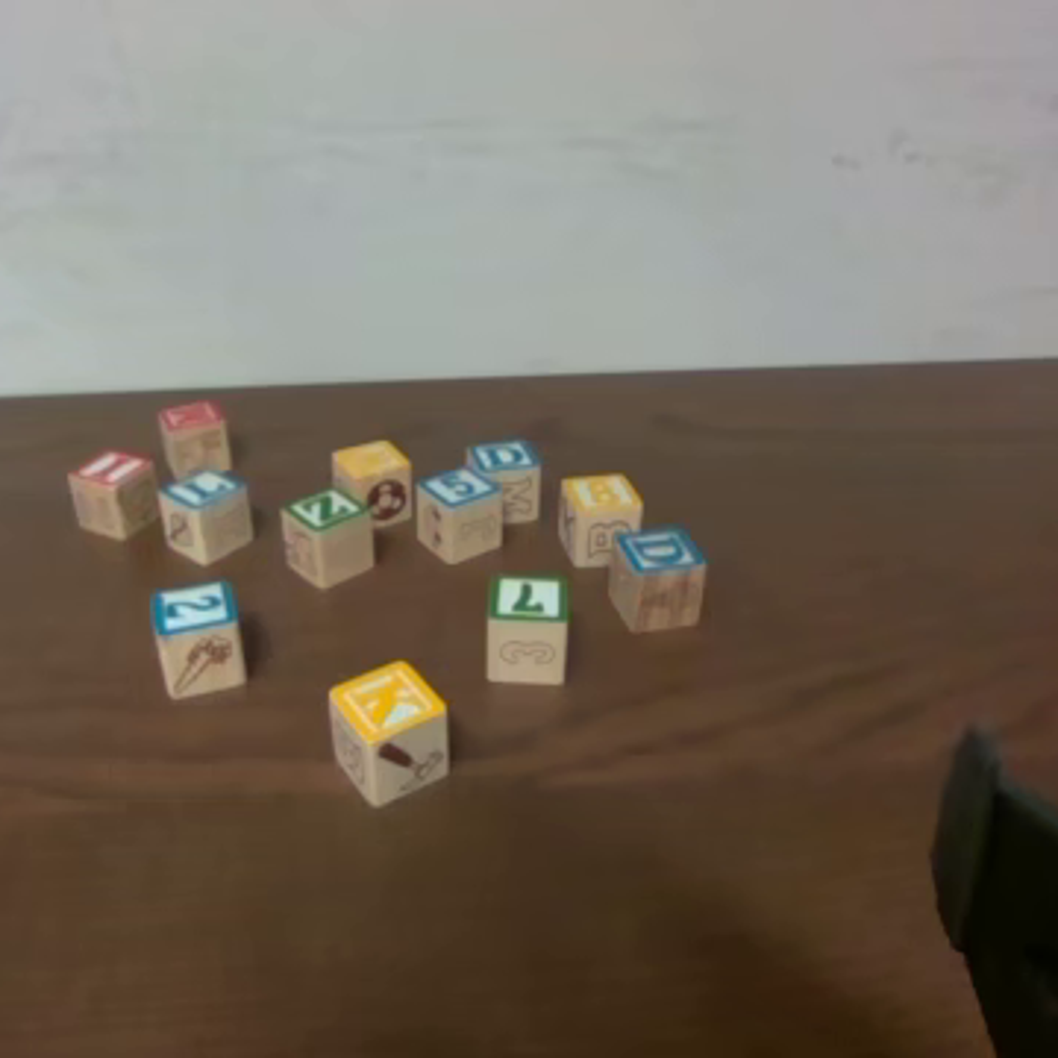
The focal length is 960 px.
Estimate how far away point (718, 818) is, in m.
0.31
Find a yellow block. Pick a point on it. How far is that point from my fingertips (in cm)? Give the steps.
Where the fingertips would meet: pixel (443, 874), depth ≈ 9.5 cm
Yellow block: pixel (392, 730), depth ≈ 30.1 cm
Forward = object depth - fingertip depth = 30.1 - 9.5 = 20.6 cm
Right of the fingertips ≈ -1.7 cm
Down from the fingertips ≈ 3.0 cm
Straight-line distance = sqrt(forward^2 + right^2 + down^2) = sqrt(20.6^2 + (-1.7)^2 + 3.0^2) = 20.9 cm
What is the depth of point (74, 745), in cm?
34.2
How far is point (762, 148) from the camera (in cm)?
55.9
